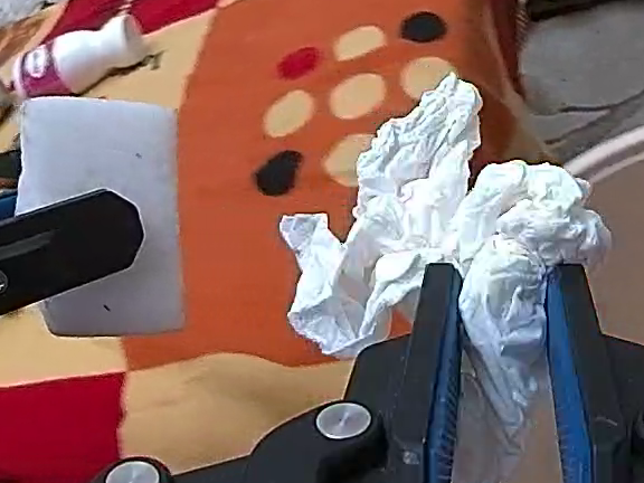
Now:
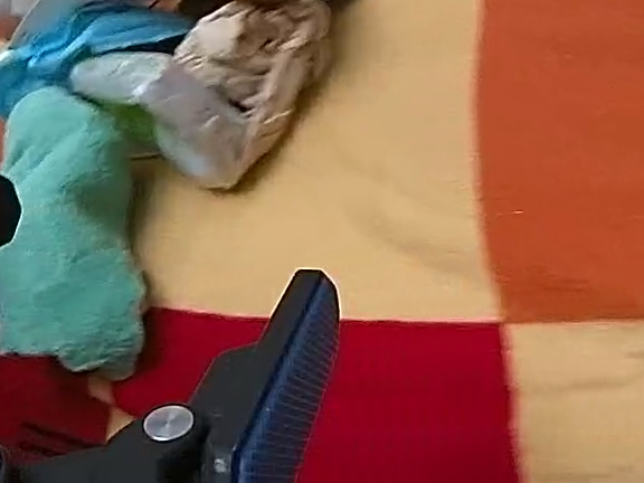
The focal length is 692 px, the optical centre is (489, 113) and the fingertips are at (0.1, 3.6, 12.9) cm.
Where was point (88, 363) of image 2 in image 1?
out of view
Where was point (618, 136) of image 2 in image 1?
[203, 250]
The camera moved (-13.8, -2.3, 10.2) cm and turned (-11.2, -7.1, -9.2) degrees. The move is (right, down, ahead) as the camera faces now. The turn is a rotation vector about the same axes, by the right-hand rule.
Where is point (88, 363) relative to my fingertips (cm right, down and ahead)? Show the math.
Match in image 1: out of view, so can't triangulate
Depth by eye ~ 17.8 cm
Right of the camera ~ -12.4 cm
Down from the camera ~ 7.8 cm
From the fingertips = (right, down, depth) - fingertips = (-12.4, 7.8, 17.8) - (0.1, 3.6, 12.9) = (-12.5, 4.2, 4.9) cm
Between the fingers? no
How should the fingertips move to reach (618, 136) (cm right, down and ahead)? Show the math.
Match in image 1: (203, 250)
Lens distortion: too large to triangulate
Depth by eye ~ 21.3 cm
Right of the camera = (x - centre x) * depth / focal length = (618 - 489) * 21.3 / 692 = 4.0 cm
Down from the camera = (y - centre y) * depth / focal length = (136 - 113) * 21.3 / 692 = 0.7 cm
From the fingertips = (right, down, depth) - fingertips = (4.0, 0.7, 21.3) - (0.1, 3.6, 12.9) = (3.9, -2.9, 8.4) cm
Between the fingers? no
